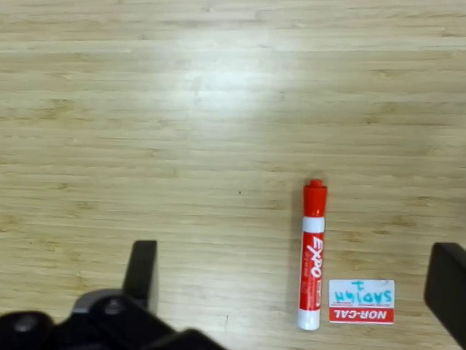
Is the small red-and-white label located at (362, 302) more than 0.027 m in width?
Yes
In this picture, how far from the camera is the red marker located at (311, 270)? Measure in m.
0.39
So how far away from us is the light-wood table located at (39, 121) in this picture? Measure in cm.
42
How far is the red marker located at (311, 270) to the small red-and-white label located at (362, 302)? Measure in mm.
57
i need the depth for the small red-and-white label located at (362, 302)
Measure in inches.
16
